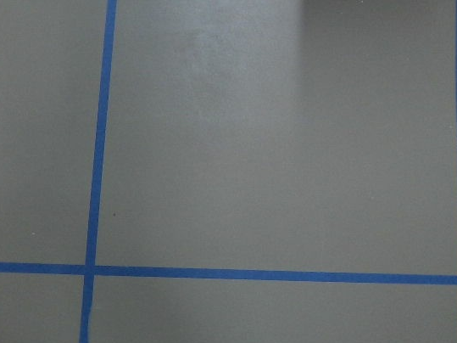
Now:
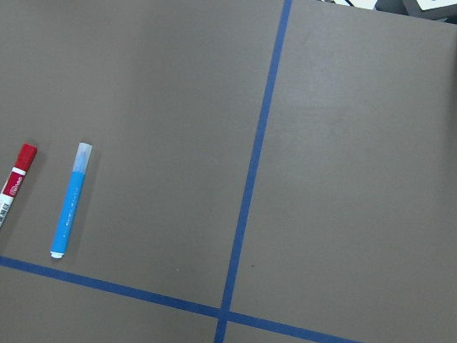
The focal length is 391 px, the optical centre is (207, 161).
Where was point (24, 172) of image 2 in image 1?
out of view
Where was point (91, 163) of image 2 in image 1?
out of view
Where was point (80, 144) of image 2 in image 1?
out of view
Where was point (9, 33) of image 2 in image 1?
out of view
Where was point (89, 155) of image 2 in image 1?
out of view
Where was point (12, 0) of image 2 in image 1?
out of view
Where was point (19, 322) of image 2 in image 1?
out of view
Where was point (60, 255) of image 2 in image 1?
out of view
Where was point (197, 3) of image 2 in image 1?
out of view
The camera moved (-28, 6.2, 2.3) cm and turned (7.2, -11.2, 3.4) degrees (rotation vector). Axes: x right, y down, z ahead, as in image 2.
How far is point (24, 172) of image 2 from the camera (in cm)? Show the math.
In image 1: out of view, so can't triangulate
Depth by eye ≈ 45.5 cm
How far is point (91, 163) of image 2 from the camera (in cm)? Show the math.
In image 1: out of view, so can't triangulate
Depth by eye ≈ 45.4 cm
